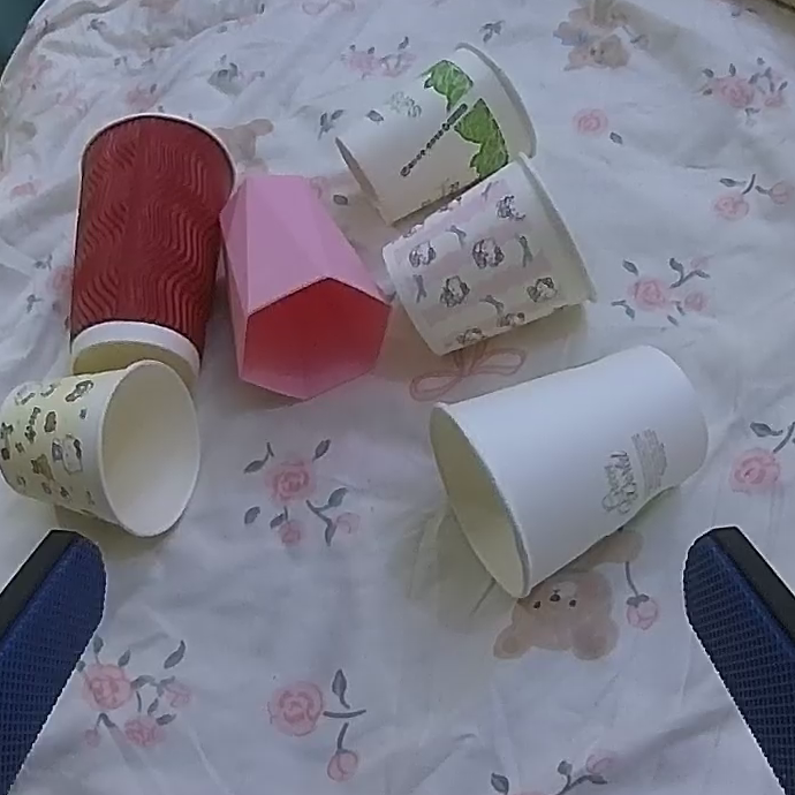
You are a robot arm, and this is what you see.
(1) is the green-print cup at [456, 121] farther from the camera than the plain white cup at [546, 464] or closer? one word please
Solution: farther
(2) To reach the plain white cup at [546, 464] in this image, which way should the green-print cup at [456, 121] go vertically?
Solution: down
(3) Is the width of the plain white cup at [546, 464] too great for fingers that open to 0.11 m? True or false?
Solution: false
